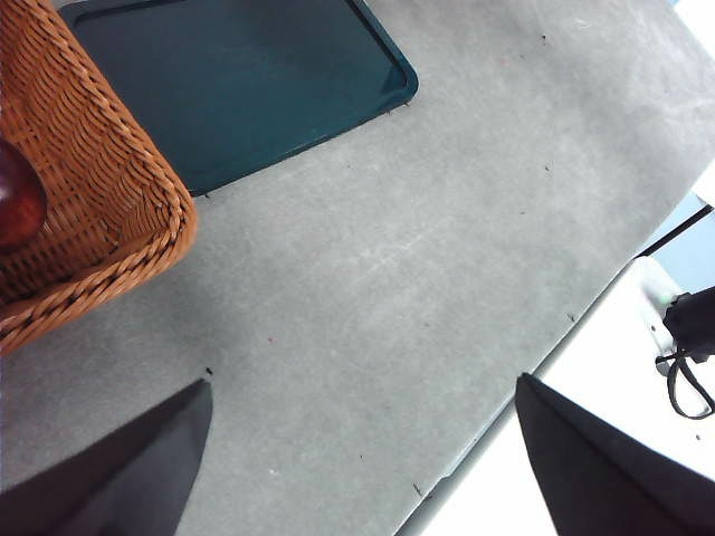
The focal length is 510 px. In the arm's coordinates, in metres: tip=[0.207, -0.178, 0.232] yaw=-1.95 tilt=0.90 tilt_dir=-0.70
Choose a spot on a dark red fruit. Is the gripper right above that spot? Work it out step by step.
Dark red fruit: at (17, 208)
Spot straight below the gripper: (234, 477)
Offset right in the image ~ -0.127 m
Offset up in the image ~ 0.112 m
Image right, in the arm's axes = (cos(yaw), sin(yaw)) = (cos(-1.95), sin(-1.95)) = (-0.370, -0.929)
Image up, in the arm's axes = (-sin(yaw), cos(yaw)) = (0.929, -0.370)
Move = offset right * image right + offset up * image up = -0.127 * (-0.370, -0.929) + 0.112 * (0.929, -0.370) = (0.151, 0.077) m
Goal = tip + move = (0.207, -0.178) + (0.151, 0.077) = (0.358, -0.101) m
Distance to move = sqrt(0.151**2 + 0.077**2) = 0.169 m
Lined up (within 0.02 m)? 0.169 >= 0.02, so no
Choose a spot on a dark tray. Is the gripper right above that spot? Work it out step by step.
Dark tray: at (247, 78)
Spot straight below the gripper: (234, 477)
Offset right in the image ~ -0.025 m (measured parallel to the ground, though from here the point appears right of the landing spot)
Offset up in the image ~ 0.290 m
Image right, in the arm's axes = (cos(yaw), sin(yaw)) = (cos(-1.95), sin(-1.95)) = (-0.370, -0.929)
Image up, in the arm's axes = (-sin(yaw), cos(yaw)) = (0.929, -0.370)
Move = offset right * image right + offset up * image up = -0.025 * (-0.370, -0.929) + 0.290 * (0.929, -0.370) = (0.279, -0.084) m
Goal = tip + move = (0.207, -0.178) + (0.279, -0.084) = (0.486, -0.262) m
Distance to move = sqrt(0.279**2 + (-0.084)**2) = 0.291 m
Lined up (within 0.02 m)? 0.291 >= 0.02, so no
